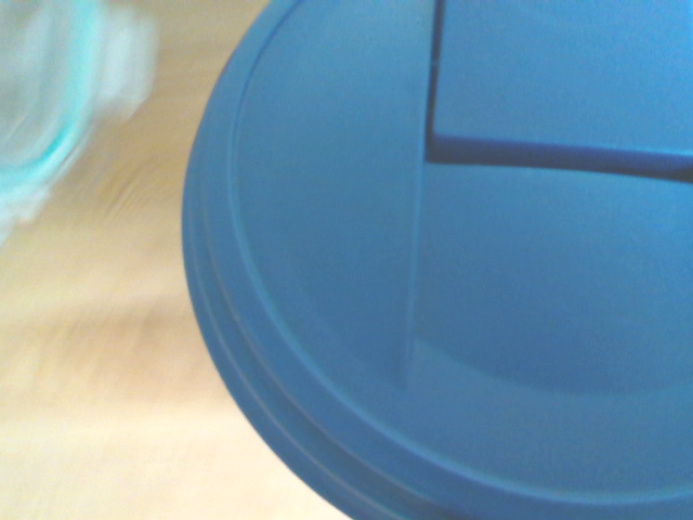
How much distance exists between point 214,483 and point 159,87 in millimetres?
209

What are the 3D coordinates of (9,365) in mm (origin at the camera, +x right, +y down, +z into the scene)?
(-171, 57, 335)

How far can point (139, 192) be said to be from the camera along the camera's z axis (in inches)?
13.70

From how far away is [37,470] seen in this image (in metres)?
0.320

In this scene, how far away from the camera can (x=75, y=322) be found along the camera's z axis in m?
0.336

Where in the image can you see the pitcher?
(455, 260)

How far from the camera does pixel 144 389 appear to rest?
1.055 ft

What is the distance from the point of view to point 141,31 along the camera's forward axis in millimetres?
370

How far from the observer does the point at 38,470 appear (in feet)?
1.049

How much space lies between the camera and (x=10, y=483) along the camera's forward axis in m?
0.320

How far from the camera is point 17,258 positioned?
0.350 m

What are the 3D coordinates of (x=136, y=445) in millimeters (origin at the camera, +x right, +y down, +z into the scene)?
(-101, 92, 316)

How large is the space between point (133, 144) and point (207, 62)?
0.060m

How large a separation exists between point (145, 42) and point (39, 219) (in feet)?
0.371

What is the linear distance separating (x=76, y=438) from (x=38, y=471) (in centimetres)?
2.4
